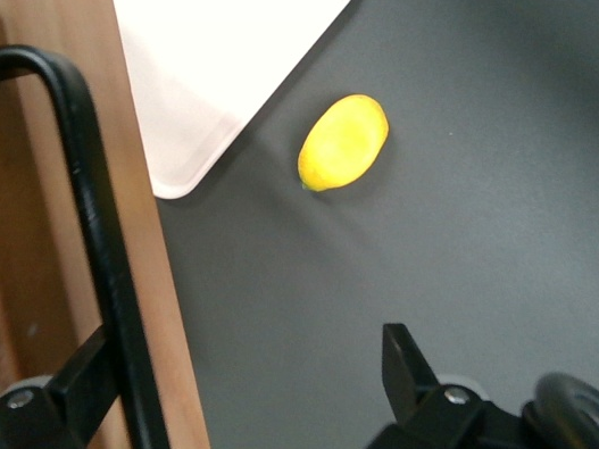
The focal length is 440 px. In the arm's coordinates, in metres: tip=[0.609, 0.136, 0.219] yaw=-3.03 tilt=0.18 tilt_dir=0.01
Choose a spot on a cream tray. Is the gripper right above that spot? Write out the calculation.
Cream tray: pixel (215, 23)
Spot straight below the gripper: (316, 211)
Gap right in the picture ≈ -0.086 m
Gap up in the picture ≈ 0.166 m
Picture right, in the arm's axes = (cos(yaw), sin(yaw)) = (cos(-3.03), sin(-3.03)) = (-0.994, -0.111)
Picture up, in the arm's axes = (-sin(yaw), cos(yaw)) = (0.111, -0.994)
Move = gap right * picture right + gap up * picture up = -0.086 * (-0.994, -0.111) + 0.166 * (0.111, -0.994) = (0.104, -0.155) m
New position = tip + move = (0.609, 0.136) + (0.104, -0.155) = (0.713, -0.019) m
Length of the move = sqrt(0.104^2 + (-0.155)^2) = 0.187 m
Lined up (within 0.02 m)? 0.187 >= 0.02, so no
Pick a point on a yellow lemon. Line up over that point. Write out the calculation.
Yellow lemon: pixel (342, 142)
Spot straight below the gripper: (316, 211)
Gap right in the picture ≈ 0.024 m
Gap up in the picture ≈ 0.062 m
Picture right, in the arm's axes = (cos(yaw), sin(yaw)) = (cos(-3.03), sin(-3.03)) = (-0.994, -0.111)
Picture up, in the arm's axes = (-sin(yaw), cos(yaw)) = (0.111, -0.994)
Move = gap right * picture right + gap up * picture up = 0.024 * (-0.994, -0.111) + 0.062 * (0.111, -0.994) = (-0.017, -0.064) m
New position = tip + move = (0.609, 0.136) + (-0.017, -0.064) = (0.592, 0.072) m
Length of the move = sqrt((-0.017)^2 + (-0.064)^2) = 0.066 m
Lined up before moving (within 0.02 m)? 0.066 >= 0.02, so no
